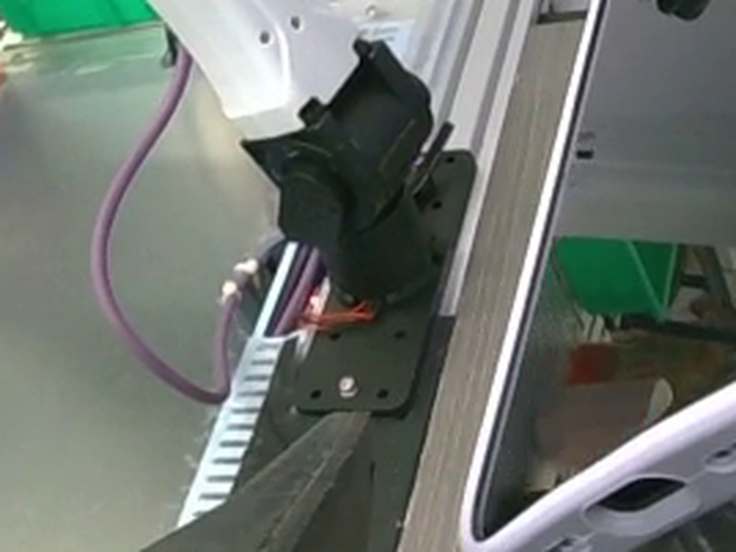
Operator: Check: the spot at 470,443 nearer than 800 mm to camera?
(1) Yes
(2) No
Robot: 1
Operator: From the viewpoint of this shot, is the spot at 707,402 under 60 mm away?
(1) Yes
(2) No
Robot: 2
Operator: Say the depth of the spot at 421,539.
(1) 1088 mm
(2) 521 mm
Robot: 2
